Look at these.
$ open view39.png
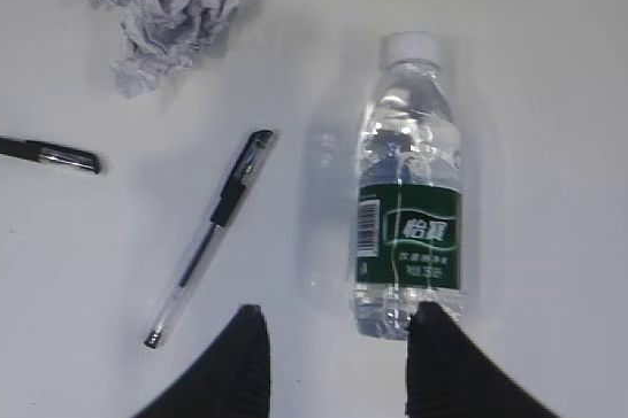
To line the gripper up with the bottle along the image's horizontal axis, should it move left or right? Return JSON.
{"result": "right"}

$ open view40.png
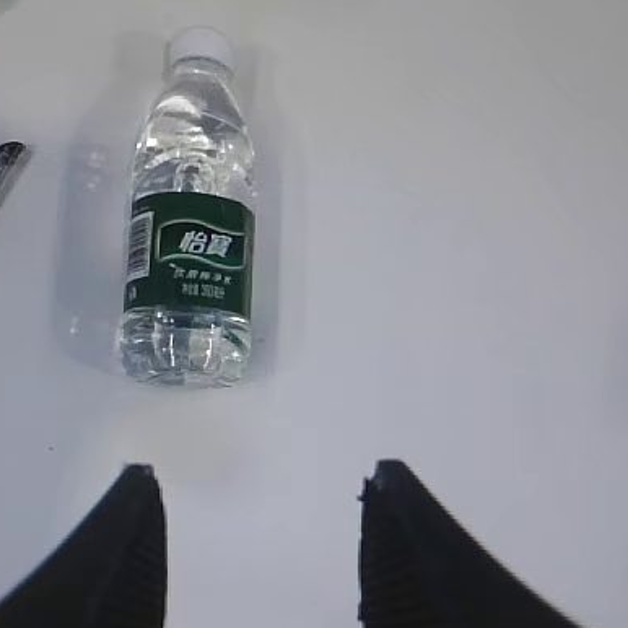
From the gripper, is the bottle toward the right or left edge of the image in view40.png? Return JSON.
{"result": "left"}

